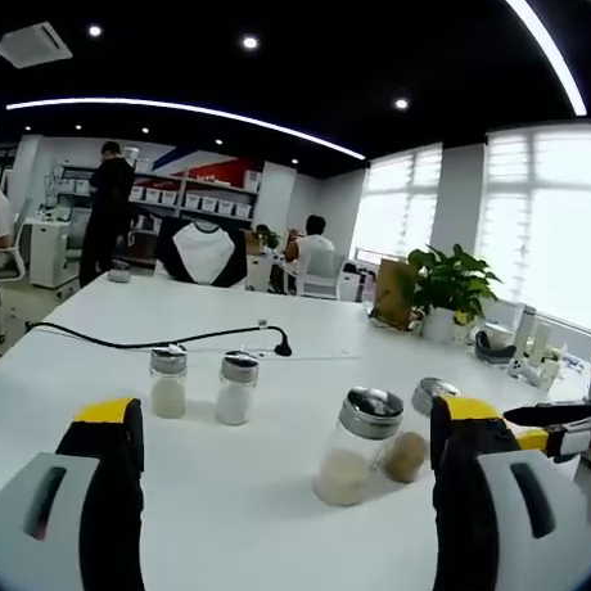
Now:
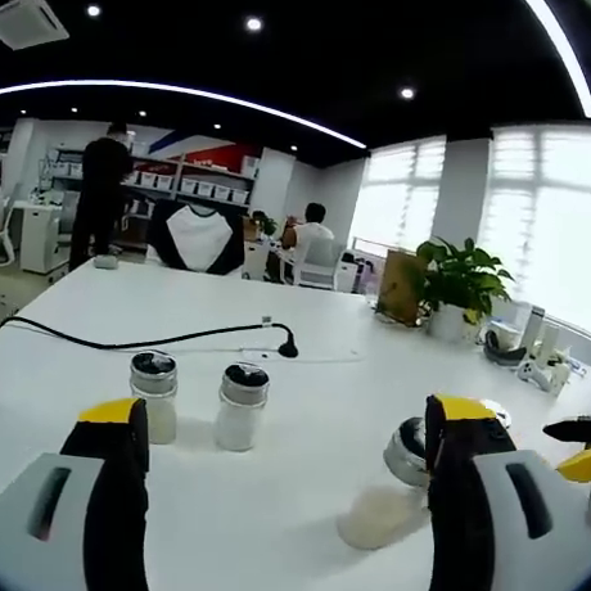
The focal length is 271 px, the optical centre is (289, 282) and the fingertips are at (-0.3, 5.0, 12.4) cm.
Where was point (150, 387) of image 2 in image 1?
[166, 368]
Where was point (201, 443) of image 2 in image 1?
[205, 417]
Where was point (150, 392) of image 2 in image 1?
[165, 372]
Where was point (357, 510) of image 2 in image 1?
[325, 468]
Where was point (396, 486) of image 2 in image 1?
[354, 447]
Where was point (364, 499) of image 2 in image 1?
[330, 462]
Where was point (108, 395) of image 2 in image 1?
[119, 387]
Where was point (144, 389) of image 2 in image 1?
[161, 371]
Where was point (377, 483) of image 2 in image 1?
[340, 447]
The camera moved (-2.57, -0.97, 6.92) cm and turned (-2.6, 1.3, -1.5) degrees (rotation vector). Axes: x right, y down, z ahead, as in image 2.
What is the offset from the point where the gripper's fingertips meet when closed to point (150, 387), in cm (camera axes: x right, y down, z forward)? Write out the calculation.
Same point in image 1: (166, 368)
Lens distortion: too large to triangulate
Depth by eye ~ 19.5 cm
Right of the camera ~ -11.8 cm
Down from the camera ~ 8.9 cm
From the fingertips = (right, down, depth) - fingertips = (-11.8, 8.9, 19.5) - (-0.3, 5.0, 12.4) = (-11.5, 3.9, 7.1) cm
Between the fingers? no
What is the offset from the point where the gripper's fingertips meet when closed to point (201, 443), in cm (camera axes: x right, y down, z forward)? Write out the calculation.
Same point in image 1: (205, 417)
Lens distortion: too large to triangulate
Depth by eye ~ 22.9 cm
Right of the camera ~ -9.0 cm
Down from the camera ~ 16.4 cm
From the fingertips = (right, down, depth) - fingertips = (-9.0, 16.4, 22.9) - (-0.3, 5.0, 12.4) = (-8.7, 11.4, 10.5) cm
Between the fingers? no
